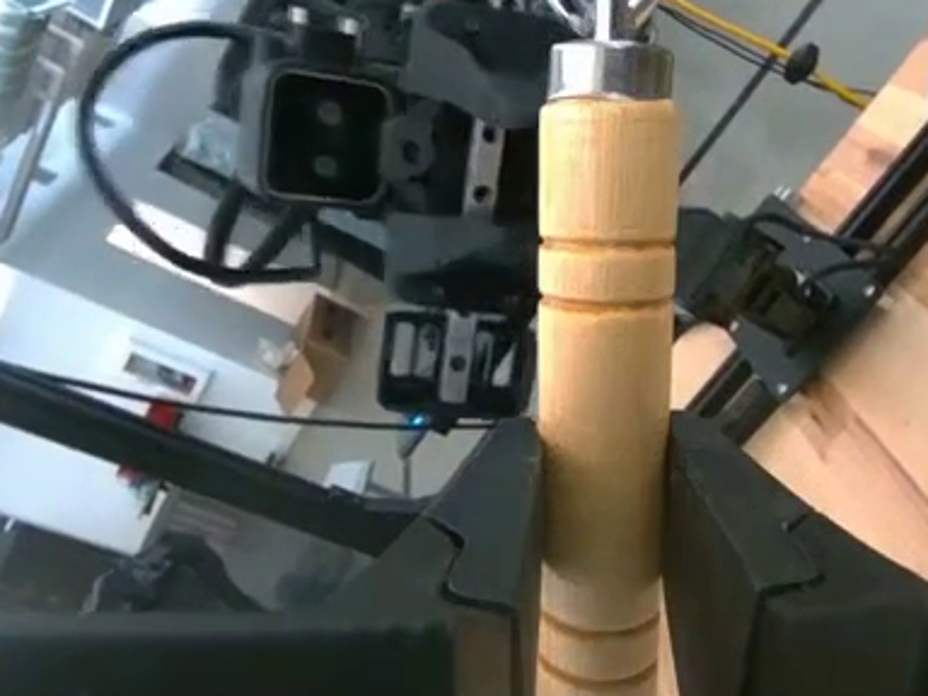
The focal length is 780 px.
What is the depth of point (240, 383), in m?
5.565
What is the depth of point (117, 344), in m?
5.240
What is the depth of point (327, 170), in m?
0.274
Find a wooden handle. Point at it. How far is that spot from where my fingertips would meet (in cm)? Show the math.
Where the fingertips would meet: at (588, 450), depth ≈ 10.9 cm
Wooden handle: at (607, 138), depth ≈ 8.9 cm
Forward = object depth − fingertip depth = 8.9 − 10.9 = -2.0 cm
Right of the fingertips ≈ 0.0 cm
Down from the fingertips ≈ -3.9 cm
Straight-line distance = √(forward² + right² + down²) = √((-2.0)² + 0.0² + (-3.9)²) = 4.4 cm
